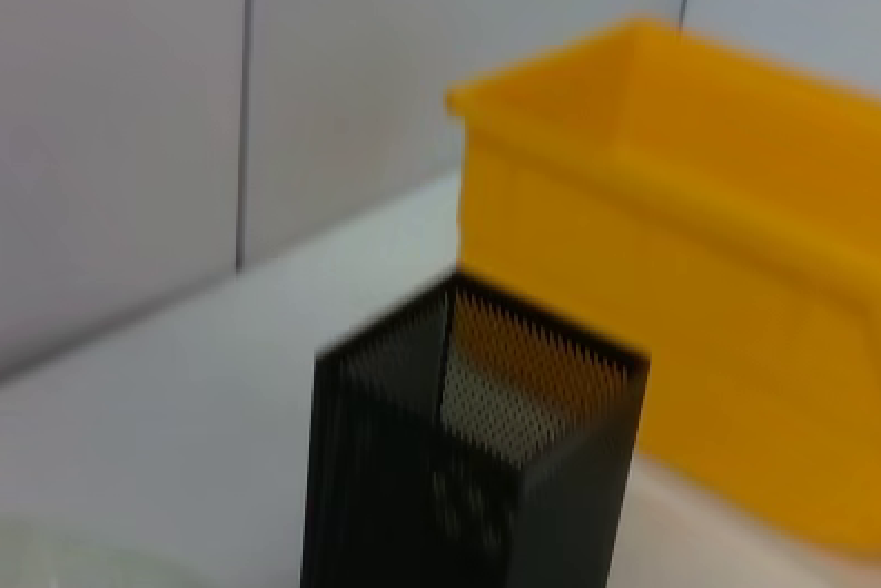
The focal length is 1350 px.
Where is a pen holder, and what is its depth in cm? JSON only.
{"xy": [466, 546], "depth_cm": 37.3}
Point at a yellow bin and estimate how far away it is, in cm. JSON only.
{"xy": [777, 290], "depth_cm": 46.7}
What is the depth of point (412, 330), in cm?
42.6
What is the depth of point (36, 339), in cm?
55.3
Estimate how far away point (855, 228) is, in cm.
60.1
